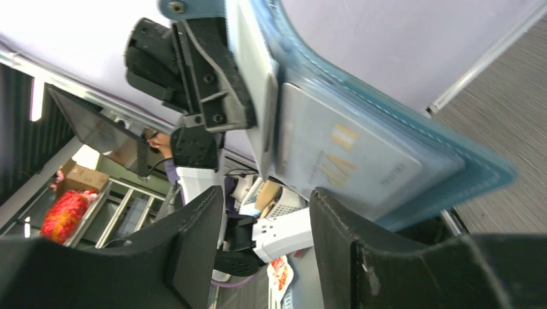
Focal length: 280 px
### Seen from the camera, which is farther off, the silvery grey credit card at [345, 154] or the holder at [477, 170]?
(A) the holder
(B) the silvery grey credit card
B

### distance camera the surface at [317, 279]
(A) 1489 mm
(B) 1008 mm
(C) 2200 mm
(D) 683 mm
D

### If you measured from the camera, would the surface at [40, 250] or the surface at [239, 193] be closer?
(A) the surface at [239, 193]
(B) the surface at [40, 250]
B

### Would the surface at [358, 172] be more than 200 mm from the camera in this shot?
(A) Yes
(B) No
B

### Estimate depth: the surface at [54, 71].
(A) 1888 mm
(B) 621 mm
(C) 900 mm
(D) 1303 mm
B

